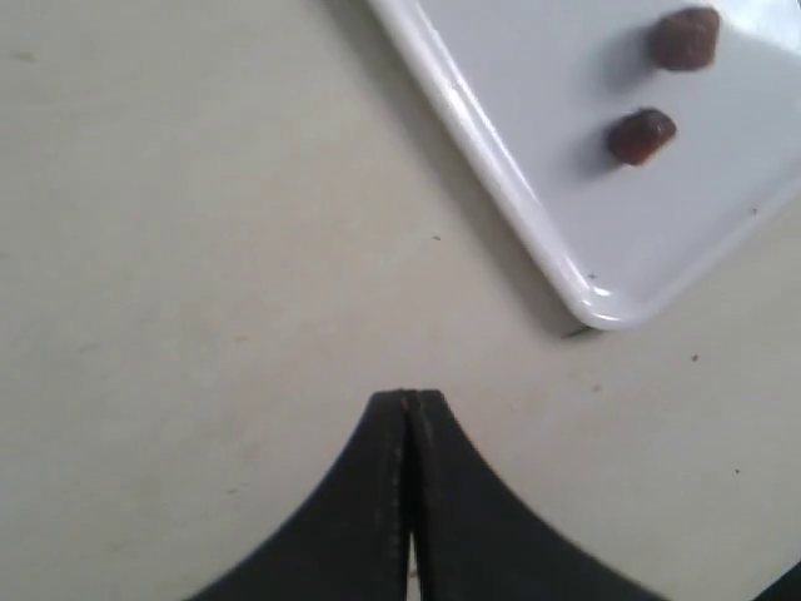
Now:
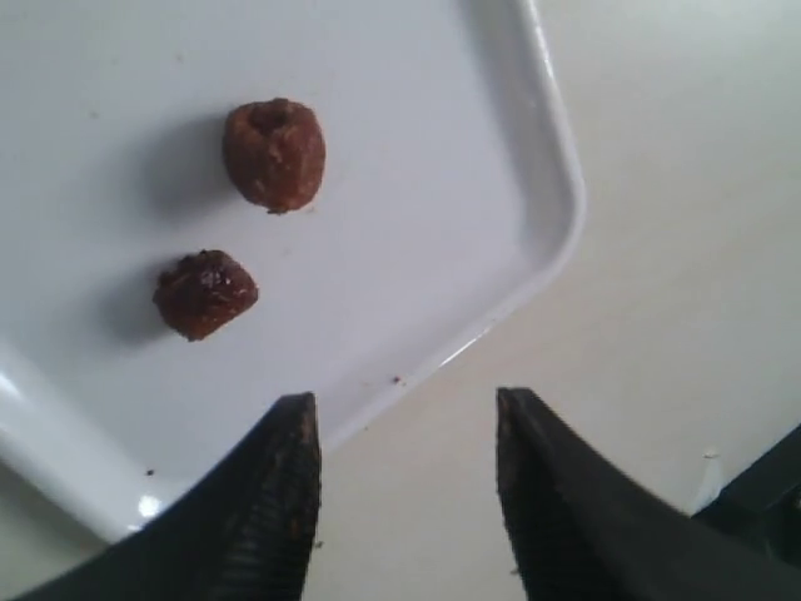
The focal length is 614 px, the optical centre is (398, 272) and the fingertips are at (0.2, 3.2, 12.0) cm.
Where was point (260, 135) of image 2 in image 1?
[687, 21]
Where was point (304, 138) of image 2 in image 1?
[716, 18]
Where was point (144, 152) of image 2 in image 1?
[604, 50]
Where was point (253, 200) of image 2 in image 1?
[673, 68]
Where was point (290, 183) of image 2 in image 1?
[707, 45]
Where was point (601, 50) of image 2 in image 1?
out of view
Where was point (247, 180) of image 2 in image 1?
[673, 53]
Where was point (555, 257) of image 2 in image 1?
out of view
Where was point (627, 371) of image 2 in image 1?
out of view
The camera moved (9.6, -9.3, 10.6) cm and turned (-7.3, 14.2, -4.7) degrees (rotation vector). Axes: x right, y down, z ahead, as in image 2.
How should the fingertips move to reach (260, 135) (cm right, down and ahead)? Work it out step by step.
Same point in image 1: (687, 21)
Lens distortion: small
Without the rotation = (687, 21) rotated by (7.3, -14.2, 4.7) degrees = (550, -31)
Disparity in x = 550 − 260 = 290 px
Pixels from centre = 550 − 398 = 152 px
Depth = (focal length × move right − pixels from centre × move ahead) / disparity = (614 × 9.6 − 152 × 10.6) / 290 = (5894.4 − 1611.2) / 290 = 4283.2 / 290 = 14.8 cm
Right of the camera = (x − centre x) × depth / focal length = (260 − 398) × 14.8 / 614 = -3.3 cm
Down from the camera = (y − centre y) × depth / focal length = (135 − 272) × 14.8 / 614 = -3.3 cm
Offset = (right, down, depth) − fingertips = (-3.3, -3.3, 14.8) − (0.2, 3.2, 12.0) = (-3.5, -6.5, 2.8) cm
Between the fingers? no
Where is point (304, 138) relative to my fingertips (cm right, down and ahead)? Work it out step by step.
Same point in image 1: (716, 18)
Lens distortion: small
Without the rotation = (716, 18) rotated by (7.3, -14.2, 4.7) degrees = (575, -29)
Disparity in x = 575 − 304 = 271 px
Pixels from centre = 575 − 398 = 177 px
Depth = (focal length × move right − pixels from centre × move ahead) / disparity = (614 × 9.6 − 177 × 10.6) / 271 = (5894.4 − 1876.2) / 271 = 4018.2 / 271 = 14.8 cm
Right of the camera = (x − centre x) × depth / focal length = (304 − 398) × 14.8 / 614 = -2.3 cm
Down from the camera = (y − centre y) × depth / focal length = (138 − 272) × 14.8 / 614 = -3.2 cm
Offset = (right, down, depth) − fingertips = (-2.3, -3.2, 14.8) − (0.2, 3.2, 12.0) = (-2.5, -6.4, 2.8) cm
Between the fingers? no
